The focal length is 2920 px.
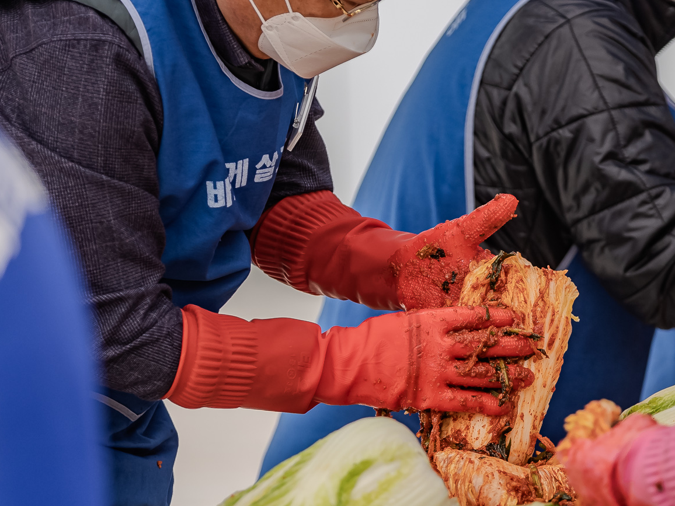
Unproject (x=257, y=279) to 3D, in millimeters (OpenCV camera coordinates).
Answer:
(-471, 154, 17168)

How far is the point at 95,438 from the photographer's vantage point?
8.93ft

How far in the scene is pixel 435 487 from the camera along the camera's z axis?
182 inches

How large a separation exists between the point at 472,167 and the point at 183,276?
2.80 feet

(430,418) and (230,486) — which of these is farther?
(230,486)

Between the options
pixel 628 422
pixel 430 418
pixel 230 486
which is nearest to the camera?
pixel 628 422

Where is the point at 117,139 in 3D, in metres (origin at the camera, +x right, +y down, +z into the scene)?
(-0.34, -0.18, 4.57)

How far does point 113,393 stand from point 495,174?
44.6 inches

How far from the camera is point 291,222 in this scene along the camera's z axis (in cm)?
592

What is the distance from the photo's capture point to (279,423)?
5.89 metres

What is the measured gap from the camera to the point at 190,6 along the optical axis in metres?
4.96

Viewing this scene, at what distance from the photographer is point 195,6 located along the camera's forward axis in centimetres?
500

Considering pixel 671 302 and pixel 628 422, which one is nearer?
pixel 628 422

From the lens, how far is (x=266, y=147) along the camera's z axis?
529cm

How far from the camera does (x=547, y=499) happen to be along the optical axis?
4749mm

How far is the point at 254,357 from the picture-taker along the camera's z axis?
15.8ft

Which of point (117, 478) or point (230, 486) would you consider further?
point (230, 486)

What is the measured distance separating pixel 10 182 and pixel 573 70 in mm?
3114

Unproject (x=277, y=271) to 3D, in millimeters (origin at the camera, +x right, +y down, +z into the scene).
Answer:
(-123, 37, 6036)

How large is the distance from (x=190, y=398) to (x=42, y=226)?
2.25m

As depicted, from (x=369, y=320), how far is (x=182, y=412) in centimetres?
813

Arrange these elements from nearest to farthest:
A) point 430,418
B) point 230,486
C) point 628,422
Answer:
point 628,422
point 430,418
point 230,486

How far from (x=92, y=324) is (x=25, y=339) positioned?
221cm
